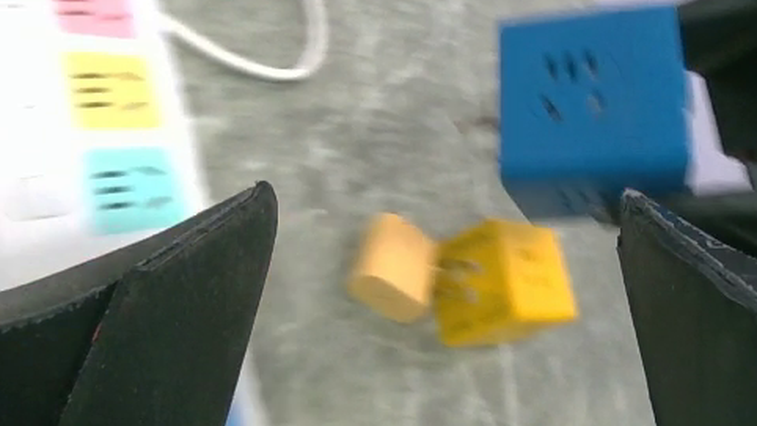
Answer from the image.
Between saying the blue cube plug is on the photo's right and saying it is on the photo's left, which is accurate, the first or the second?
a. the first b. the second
a. the first
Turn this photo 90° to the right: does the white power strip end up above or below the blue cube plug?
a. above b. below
a. above
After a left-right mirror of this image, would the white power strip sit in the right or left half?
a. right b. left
a. right
